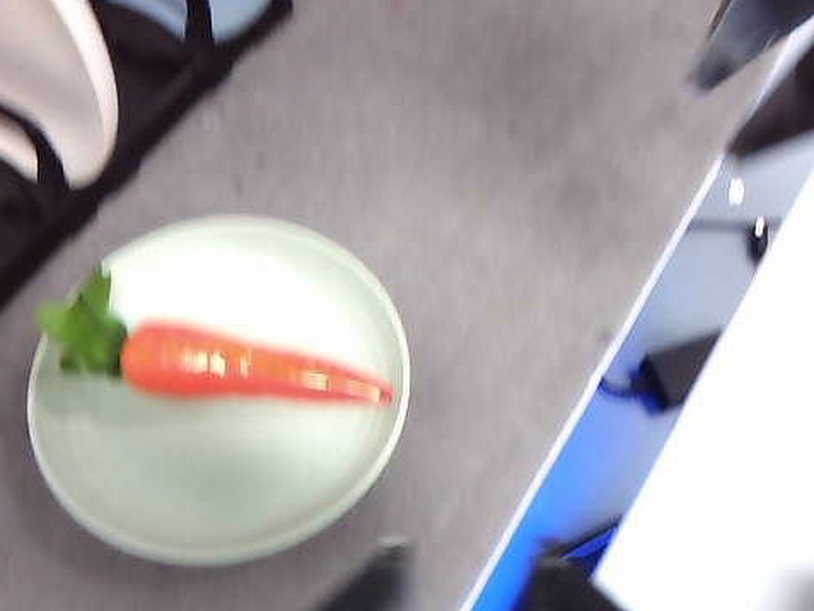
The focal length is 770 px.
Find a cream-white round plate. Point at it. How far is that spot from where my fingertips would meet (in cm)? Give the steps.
Where the fingertips would meet: pixel (471, 563), depth ≈ 13.3 cm
Cream-white round plate: pixel (217, 482), depth ≈ 42.2 cm
Forward = object depth − fingertip depth = 42.2 − 13.3 = 28.9 cm
Right of the fingertips ≈ -13.8 cm
Down from the fingertips ≈ 1.4 cm
Distance = √(forward² + right² + down²) = √(28.9² + (-13.8)² + 1.4²) = 32.1 cm
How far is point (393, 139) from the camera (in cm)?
51.0
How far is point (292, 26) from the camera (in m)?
0.540
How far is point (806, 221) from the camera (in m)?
0.493
